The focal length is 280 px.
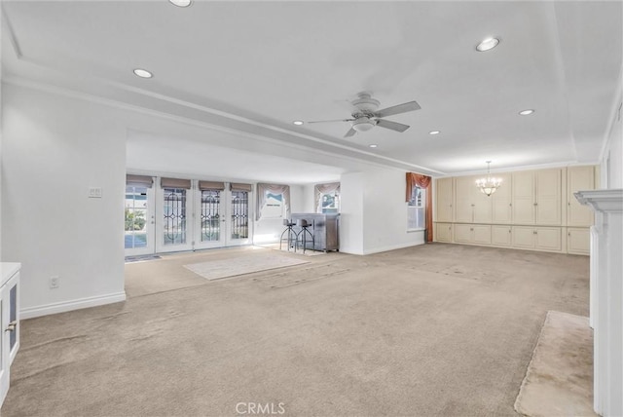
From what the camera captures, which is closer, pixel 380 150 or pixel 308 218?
pixel 380 150

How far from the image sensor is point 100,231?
3.12 m

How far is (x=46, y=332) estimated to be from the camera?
2.44 m

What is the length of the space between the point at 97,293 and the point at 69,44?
8.09ft

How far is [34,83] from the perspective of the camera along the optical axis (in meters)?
2.74

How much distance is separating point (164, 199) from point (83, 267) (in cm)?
494

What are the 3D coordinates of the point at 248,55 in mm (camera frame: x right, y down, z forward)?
(-517, -1262, 2305)

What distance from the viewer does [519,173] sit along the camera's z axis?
764 centimetres

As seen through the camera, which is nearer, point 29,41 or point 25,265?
point 29,41

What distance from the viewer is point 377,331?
252 cm

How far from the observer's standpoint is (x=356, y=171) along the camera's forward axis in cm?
694

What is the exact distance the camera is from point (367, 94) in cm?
299

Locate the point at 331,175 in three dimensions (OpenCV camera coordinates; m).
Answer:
(0.61, -1.00, 8.55)

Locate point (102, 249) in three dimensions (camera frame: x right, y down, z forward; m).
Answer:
(-2.34, 0.46, 3.13)

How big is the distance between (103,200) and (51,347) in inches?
60.5

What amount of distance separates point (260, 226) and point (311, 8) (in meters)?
8.33

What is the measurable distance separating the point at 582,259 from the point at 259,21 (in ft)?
26.1

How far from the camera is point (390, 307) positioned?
10.3 feet

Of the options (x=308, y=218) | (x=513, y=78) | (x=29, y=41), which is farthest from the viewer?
(x=308, y=218)

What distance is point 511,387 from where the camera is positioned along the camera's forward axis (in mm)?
1758

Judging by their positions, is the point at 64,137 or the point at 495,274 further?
the point at 495,274

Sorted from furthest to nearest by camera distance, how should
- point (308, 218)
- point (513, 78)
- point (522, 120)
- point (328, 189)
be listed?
point (328, 189)
point (308, 218)
point (522, 120)
point (513, 78)

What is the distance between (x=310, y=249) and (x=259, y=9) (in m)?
6.55
